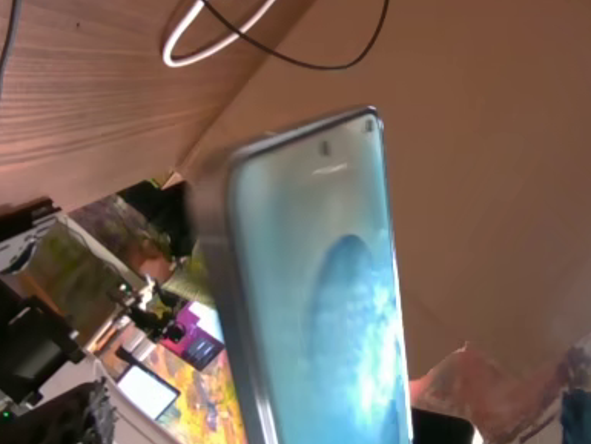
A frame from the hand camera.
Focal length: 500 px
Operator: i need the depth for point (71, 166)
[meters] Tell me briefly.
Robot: Approximately 0.599 meters.
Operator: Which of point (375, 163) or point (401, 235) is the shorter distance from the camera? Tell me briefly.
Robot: Point (375, 163) is nearer the lens.
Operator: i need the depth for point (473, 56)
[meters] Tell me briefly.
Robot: 0.802 meters from the camera.
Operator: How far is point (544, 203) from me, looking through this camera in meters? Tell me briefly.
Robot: Its depth is about 0.849 meters.
